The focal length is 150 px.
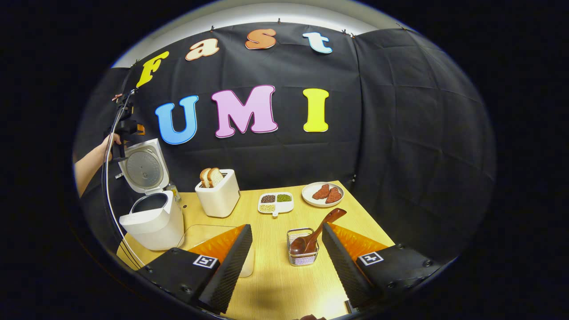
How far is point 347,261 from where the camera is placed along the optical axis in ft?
0.220

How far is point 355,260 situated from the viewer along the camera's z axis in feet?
0.214

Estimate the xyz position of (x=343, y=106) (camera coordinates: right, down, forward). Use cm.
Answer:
(38.7, -43.5, 82.4)

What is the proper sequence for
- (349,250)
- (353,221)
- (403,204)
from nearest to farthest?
1. (349,250)
2. (353,221)
3. (403,204)

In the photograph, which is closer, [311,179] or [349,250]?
[349,250]

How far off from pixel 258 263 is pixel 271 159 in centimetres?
63.4

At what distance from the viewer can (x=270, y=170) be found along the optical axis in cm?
85.4

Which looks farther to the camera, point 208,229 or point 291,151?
point 291,151

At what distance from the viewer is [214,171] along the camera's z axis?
1.770ft

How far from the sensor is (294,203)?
0.611 metres

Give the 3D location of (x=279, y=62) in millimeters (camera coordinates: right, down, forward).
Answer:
(-32, -683, 652)

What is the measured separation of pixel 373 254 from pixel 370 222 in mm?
466

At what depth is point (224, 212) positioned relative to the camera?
51.7cm

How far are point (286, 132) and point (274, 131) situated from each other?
0.229ft

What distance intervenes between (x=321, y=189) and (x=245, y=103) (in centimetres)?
65.4

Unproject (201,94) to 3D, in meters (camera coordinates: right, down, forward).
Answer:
(-0.472, -0.444, 0.615)

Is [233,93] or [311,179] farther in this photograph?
[311,179]

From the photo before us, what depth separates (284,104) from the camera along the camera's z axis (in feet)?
2.455

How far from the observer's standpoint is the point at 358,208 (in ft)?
1.646

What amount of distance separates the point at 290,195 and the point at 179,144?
2.368 ft

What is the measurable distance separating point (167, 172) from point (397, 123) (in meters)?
1.266

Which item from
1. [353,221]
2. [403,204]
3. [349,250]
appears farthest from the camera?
[403,204]

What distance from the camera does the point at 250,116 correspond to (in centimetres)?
73.3
